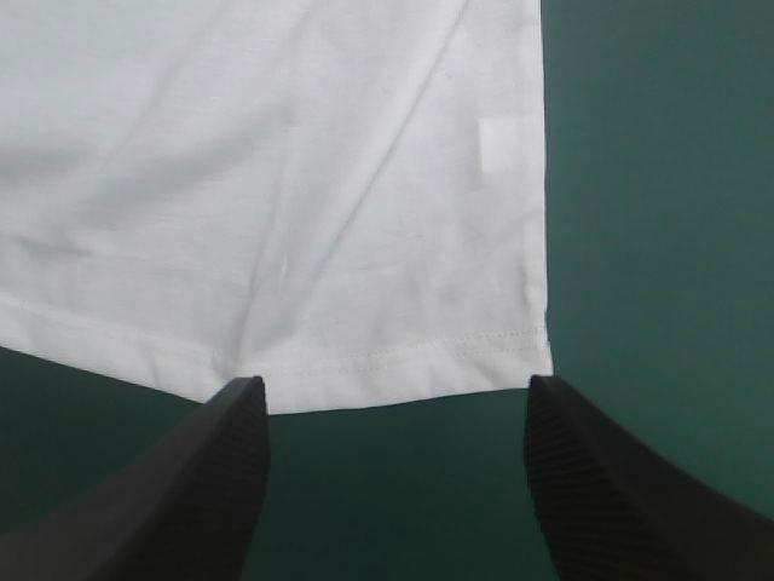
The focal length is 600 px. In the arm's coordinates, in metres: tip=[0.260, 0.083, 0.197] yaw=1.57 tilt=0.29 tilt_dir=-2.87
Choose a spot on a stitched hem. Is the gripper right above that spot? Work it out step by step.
Stitched hem: at (399, 351)
Where the gripper would land: (411, 321)
Gap right in the image ≈ -0.004 m
Gap up in the image ≈ -0.013 m
Image right, in the arm's axes = (cos(yaw), sin(yaw)) = (cos(1.57), sin(1.57)) = (0.001, 1.000)
Image up, in the arm's axes = (-sin(yaw), cos(yaw)) = (-1.000, 0.001)
Move = gap right × image right + gap up × image up = -0.004 × (0.001, 1.000) + (-0.013) × (-1.000, 0.001) = (0.013, -0.004) m
Target = tip + move = (0.260, 0.083) + (0.013, -0.004) = (0.273, 0.079) m
Distance to move = √(0.013² + (-0.004)²) = 0.014 m
Lined up (within 0.02 m)? 0.014 < 0.02, so yes
